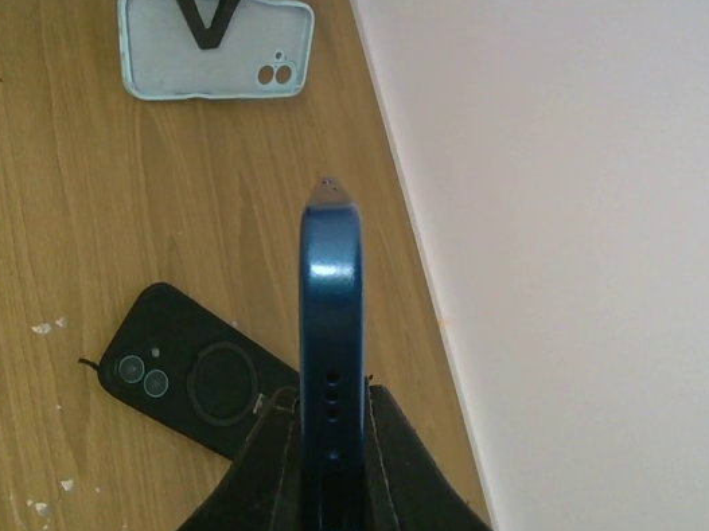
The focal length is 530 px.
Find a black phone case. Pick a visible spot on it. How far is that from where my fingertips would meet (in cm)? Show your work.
Where the fingertips would meet: pixel (331, 415), depth ~ 9.6 cm
Black phone case: pixel (221, 377), depth ~ 34.6 cm
Ahead = object depth - fingertip depth = 34.6 - 9.6 = 25.0 cm
Right of the fingertips ~ -7.1 cm
Down from the fingertips ~ 6.1 cm
Total distance = sqrt(ahead**2 + right**2 + down**2) = sqrt(25.0**2 + (-7.1)**2 + 6.1**2) = 26.7 cm
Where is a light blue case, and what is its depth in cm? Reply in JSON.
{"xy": [260, 61], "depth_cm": 41.8}
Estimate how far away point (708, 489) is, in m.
0.43
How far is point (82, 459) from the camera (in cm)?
28.6
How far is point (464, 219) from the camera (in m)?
0.56
